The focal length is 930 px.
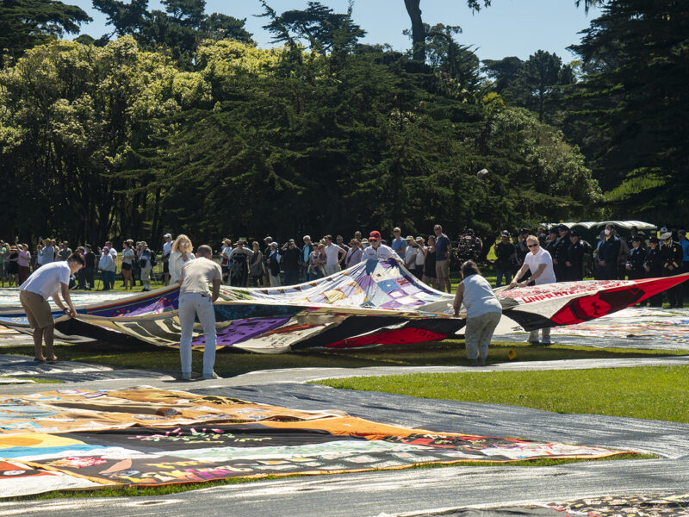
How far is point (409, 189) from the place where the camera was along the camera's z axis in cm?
4169

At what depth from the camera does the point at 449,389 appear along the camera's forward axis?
11.2 m

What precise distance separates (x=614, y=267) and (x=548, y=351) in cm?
941

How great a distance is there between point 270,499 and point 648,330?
1436cm

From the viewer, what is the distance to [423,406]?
9.80 m

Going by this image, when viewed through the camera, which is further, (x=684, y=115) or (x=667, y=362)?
(x=684, y=115)

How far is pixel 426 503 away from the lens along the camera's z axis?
5617mm

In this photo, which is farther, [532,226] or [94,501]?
[532,226]

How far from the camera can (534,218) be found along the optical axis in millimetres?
48688

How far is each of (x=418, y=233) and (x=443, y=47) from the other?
21.3 metres

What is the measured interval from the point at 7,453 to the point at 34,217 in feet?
165

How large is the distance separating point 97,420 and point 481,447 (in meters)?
3.48

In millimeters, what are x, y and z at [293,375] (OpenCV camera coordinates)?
(-696, 1584, 12664)

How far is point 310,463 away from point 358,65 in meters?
40.0

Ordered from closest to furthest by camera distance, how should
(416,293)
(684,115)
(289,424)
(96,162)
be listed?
(289,424) < (416,293) < (684,115) < (96,162)

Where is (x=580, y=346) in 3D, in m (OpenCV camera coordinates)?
(4.10, 1.54, 16.25)

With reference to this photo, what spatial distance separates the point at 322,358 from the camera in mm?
15055

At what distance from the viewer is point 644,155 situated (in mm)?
36750

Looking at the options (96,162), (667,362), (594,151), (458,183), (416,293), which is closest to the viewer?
(667,362)

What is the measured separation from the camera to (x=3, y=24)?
61.4m

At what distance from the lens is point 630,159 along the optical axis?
64.4 m

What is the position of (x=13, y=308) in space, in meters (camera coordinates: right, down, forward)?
(-5.97, 0.91, 16.83)

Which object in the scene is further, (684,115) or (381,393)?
(684,115)
